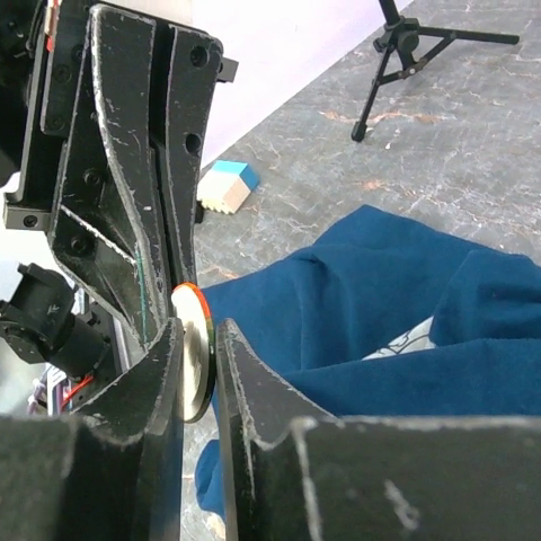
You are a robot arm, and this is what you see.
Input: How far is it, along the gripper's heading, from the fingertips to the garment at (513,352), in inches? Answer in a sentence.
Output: In the pointing direction, the distance still to close between the jaws and the garment at (513,352) is 2.3 inches.
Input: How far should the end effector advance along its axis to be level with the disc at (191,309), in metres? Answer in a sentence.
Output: The fingertips would come level with the disc at (191,309) after a forward move of 0.006 metres.
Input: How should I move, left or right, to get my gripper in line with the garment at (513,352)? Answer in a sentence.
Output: Measured against the claw, the garment at (513,352) lies right.
